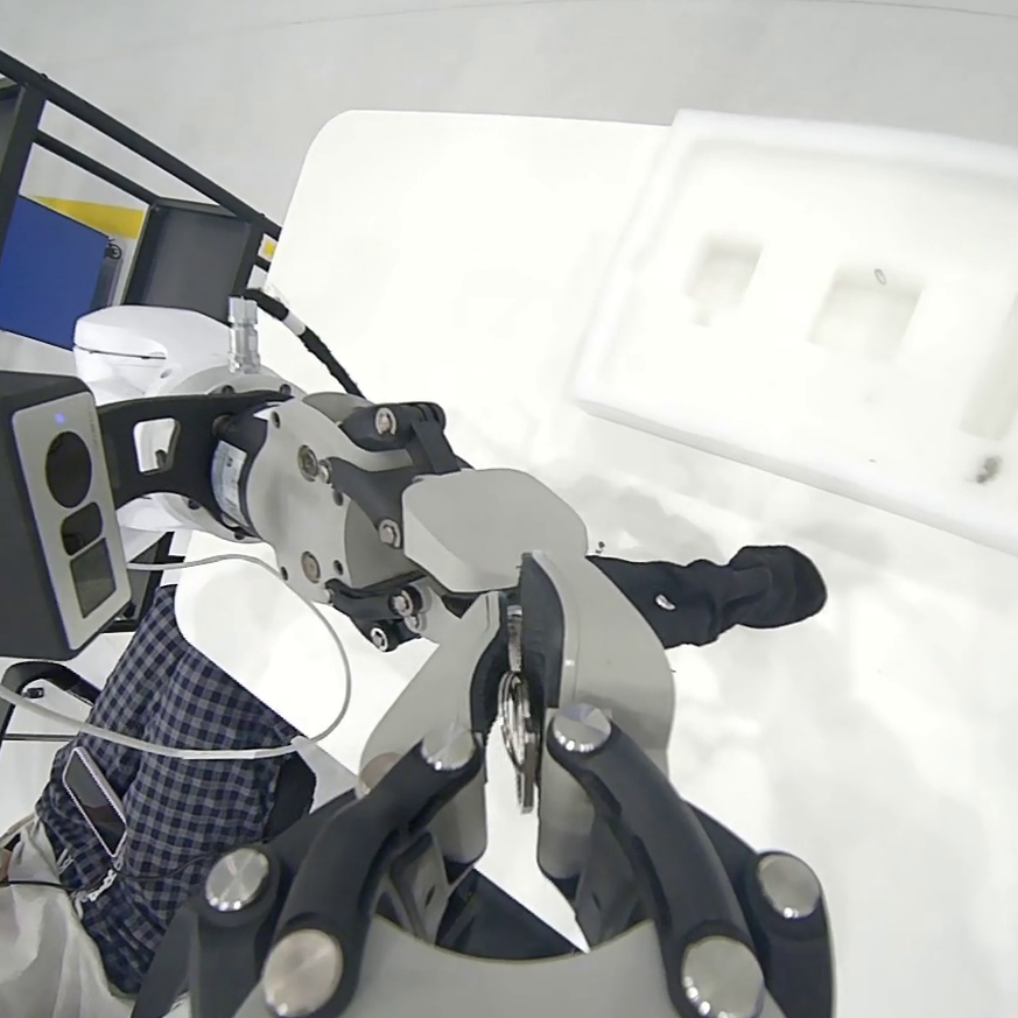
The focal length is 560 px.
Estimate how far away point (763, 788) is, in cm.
37.6
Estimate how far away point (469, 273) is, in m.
0.480
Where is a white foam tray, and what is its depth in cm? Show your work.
Location: (891, 349)
Endpoints: (825, 488), (940, 137)
Span in the image = √((940 − 825)² + (488 − 137)²) = 369 px
Real span ≈ 21.6 cm
Depth = focal length × real span ÷ span in the image = 560 × 21.6 ÷ 369 = 32.8 cm
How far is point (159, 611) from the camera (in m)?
0.731
